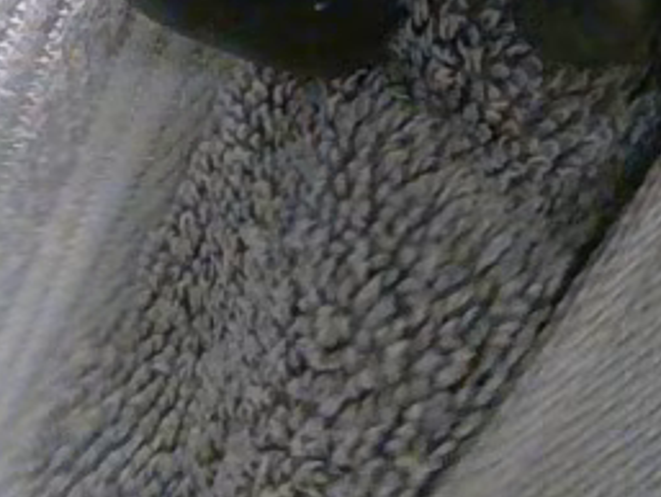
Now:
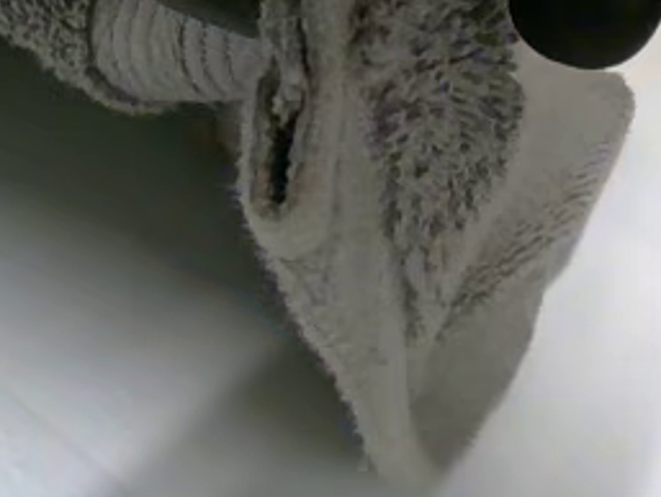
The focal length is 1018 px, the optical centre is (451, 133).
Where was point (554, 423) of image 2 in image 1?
out of view
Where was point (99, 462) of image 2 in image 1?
out of view
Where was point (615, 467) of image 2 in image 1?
out of view
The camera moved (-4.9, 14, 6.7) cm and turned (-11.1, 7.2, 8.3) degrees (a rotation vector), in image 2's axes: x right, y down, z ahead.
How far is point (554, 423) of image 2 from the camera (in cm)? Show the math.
Match in image 1: out of view, so can't triangulate
Depth: about 26.4 cm
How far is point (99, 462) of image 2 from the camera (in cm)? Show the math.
Match in image 1: out of view, so can't triangulate
Depth: about 19.4 cm
